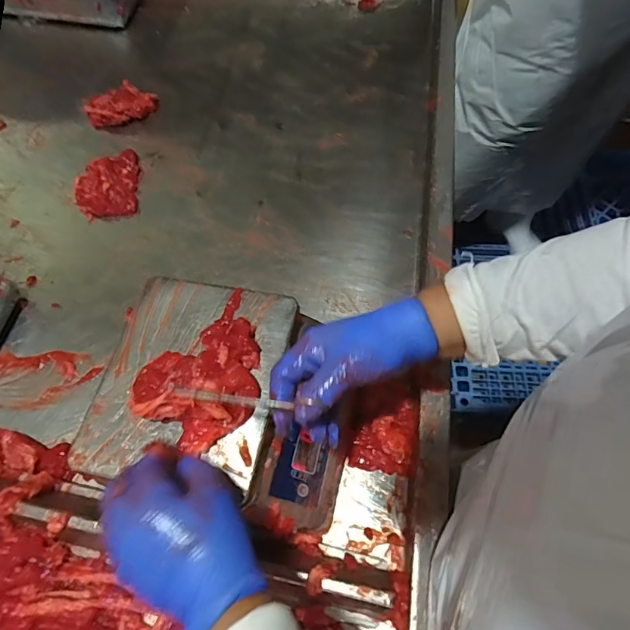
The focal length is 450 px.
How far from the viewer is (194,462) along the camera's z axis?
15.11 inches

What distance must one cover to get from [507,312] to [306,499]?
27.5 cm

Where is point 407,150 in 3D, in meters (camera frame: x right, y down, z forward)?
(0.153, -0.272, 0.739)

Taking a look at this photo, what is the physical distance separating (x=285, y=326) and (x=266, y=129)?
0.472m

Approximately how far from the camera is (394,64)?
82.0cm

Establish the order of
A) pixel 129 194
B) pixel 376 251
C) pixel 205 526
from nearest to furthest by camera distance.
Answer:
pixel 205 526
pixel 376 251
pixel 129 194

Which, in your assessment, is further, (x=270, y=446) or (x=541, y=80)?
(x=541, y=80)

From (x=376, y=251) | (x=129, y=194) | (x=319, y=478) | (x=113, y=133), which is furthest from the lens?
(x=113, y=133)

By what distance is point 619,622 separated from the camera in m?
0.157

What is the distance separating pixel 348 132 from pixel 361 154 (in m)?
0.057

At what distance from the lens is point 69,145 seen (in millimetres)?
825

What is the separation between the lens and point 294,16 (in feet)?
3.059

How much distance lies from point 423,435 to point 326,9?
2.883 feet

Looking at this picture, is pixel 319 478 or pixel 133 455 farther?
pixel 319 478

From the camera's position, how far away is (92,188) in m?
0.738

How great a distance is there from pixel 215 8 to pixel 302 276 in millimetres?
709

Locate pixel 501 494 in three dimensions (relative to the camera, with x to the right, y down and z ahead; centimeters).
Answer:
(12.0, 11.5, 28.8)

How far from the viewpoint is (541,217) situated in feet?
4.348

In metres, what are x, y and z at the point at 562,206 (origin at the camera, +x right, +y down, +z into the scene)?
(0.738, -0.323, 1.330)

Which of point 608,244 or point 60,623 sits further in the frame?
point 60,623

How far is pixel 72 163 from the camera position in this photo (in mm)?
805

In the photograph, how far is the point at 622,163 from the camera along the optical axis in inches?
52.93

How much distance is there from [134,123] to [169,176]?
6.16 inches
